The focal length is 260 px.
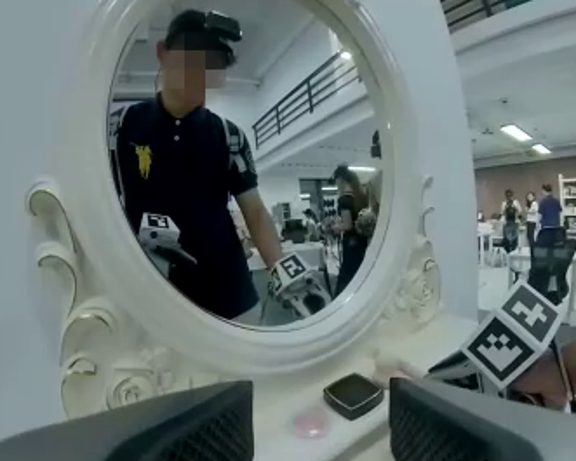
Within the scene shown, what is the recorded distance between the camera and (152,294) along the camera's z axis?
0.854ft

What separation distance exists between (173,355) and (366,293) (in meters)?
0.306

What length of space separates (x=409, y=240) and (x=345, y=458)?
387 millimetres

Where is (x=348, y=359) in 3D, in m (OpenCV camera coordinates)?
(0.099, 0.217, 0.402)

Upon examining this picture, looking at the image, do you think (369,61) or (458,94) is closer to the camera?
(369,61)

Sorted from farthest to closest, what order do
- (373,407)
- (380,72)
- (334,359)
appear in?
(380,72)
(334,359)
(373,407)

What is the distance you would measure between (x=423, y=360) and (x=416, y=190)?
0.320 m

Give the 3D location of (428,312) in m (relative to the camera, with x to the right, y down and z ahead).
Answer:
(0.302, 0.175, 0.499)

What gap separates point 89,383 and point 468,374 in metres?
0.431

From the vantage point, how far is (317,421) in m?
0.291

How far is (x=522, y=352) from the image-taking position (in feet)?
0.561

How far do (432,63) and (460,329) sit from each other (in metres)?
0.698

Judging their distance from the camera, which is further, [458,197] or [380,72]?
[458,197]

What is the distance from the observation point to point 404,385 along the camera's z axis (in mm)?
76

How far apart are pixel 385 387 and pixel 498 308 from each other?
0.702 feet

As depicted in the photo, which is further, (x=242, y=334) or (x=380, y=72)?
(x=380, y=72)

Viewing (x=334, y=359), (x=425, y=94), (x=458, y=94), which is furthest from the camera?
(x=458, y=94)

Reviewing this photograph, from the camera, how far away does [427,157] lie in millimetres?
548

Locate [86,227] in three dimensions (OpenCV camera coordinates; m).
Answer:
(-0.199, -0.007, 0.232)

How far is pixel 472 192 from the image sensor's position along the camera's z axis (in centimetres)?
70.3

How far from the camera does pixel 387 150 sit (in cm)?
49.3

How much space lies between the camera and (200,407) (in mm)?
65

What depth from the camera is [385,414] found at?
0.924 ft
